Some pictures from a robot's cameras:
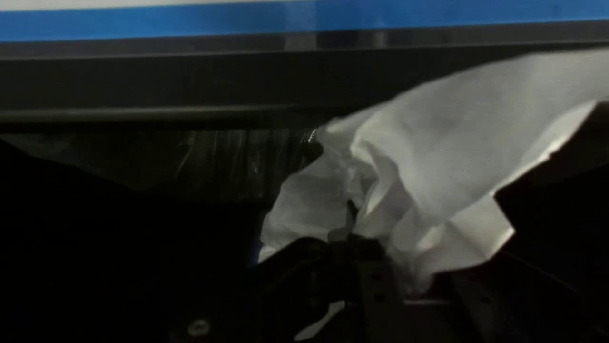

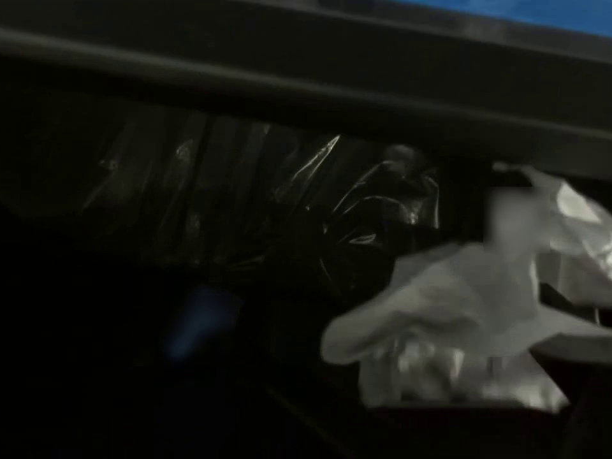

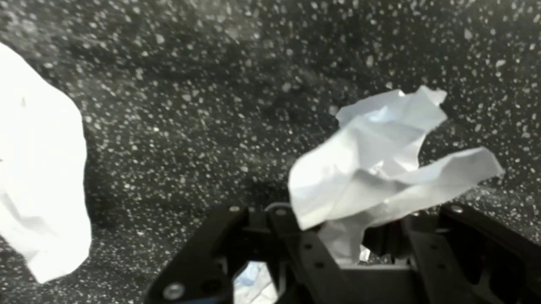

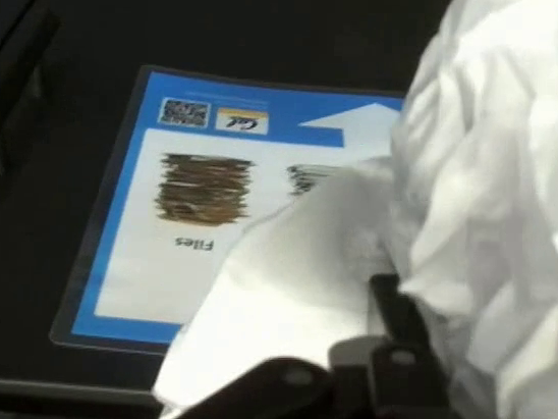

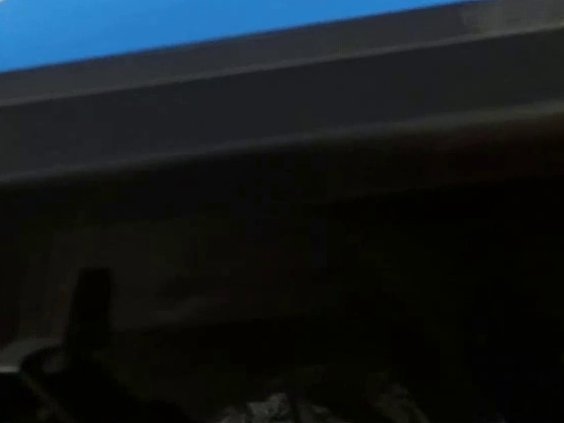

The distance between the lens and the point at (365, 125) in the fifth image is 0.117 meters.
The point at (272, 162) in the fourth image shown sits 0.401 meters from the camera.
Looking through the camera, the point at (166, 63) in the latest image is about 0.125 meters away.
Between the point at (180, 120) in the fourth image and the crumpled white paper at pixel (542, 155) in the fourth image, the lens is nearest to the crumpled white paper at pixel (542, 155) in the fourth image.
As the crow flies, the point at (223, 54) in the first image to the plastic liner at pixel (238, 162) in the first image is 0.376 meters.
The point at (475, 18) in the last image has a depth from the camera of 0.123 meters.
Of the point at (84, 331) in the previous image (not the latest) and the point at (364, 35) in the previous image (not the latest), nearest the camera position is the point at (84, 331) in the previous image (not the latest).
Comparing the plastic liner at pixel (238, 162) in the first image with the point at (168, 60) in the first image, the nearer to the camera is the point at (168, 60) in the first image.
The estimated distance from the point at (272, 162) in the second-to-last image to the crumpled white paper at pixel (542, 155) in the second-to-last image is 0.285 meters.
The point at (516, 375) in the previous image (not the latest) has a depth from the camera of 0.116 meters.
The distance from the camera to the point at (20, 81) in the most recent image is 0.127 meters.
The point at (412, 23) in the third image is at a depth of 0.124 meters.
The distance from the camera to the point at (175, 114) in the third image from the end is 0.149 meters.
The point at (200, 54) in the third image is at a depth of 0.134 meters.
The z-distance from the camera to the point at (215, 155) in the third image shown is 0.159 meters.
